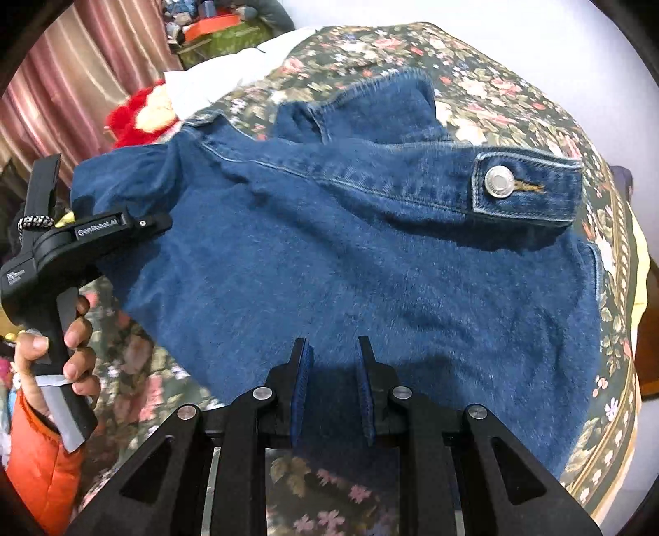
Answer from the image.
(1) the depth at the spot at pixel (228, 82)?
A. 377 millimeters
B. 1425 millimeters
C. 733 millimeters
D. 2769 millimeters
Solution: A
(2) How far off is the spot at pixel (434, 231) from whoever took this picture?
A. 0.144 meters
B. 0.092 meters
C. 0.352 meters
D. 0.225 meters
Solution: A
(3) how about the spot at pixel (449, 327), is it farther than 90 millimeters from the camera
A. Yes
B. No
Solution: A
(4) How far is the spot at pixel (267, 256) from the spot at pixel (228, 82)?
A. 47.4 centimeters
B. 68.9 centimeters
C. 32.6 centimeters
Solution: A
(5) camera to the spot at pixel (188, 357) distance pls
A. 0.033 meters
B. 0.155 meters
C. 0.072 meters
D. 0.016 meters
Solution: B
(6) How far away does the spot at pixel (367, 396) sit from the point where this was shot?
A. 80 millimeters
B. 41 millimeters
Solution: A
